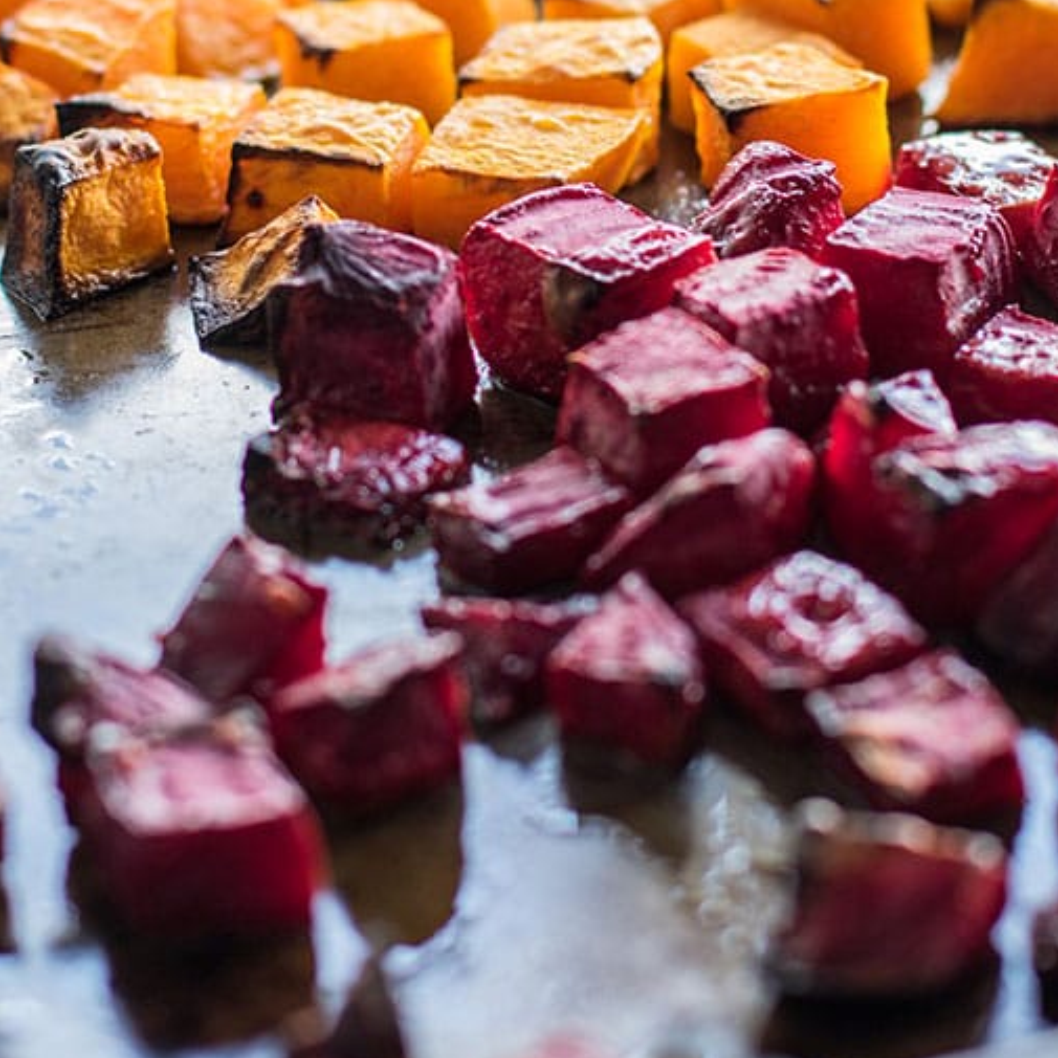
How much does the roasted butternut squash cube at [516, 158] measure along its longest side (inches)? Roughly is fine.
~1 inch

How far back from the lens is the dark red beet chunk at [566, 277] (inches)? Roughly is fine.
~15 inches

